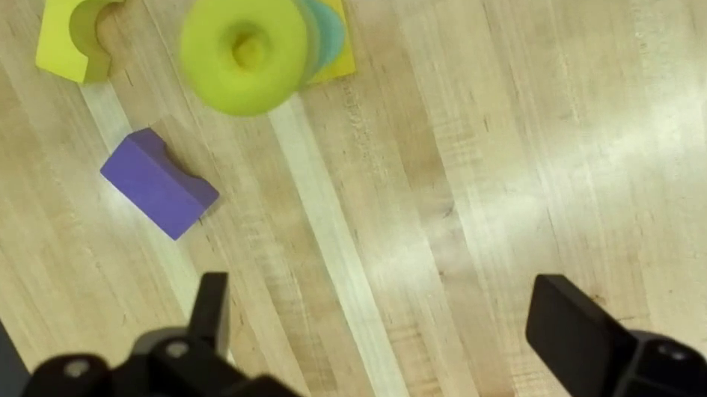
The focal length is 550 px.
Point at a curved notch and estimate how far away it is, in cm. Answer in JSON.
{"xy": [155, 182], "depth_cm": 39.1}
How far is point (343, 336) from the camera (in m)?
0.449
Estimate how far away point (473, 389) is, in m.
0.443
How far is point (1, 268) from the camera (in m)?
0.491
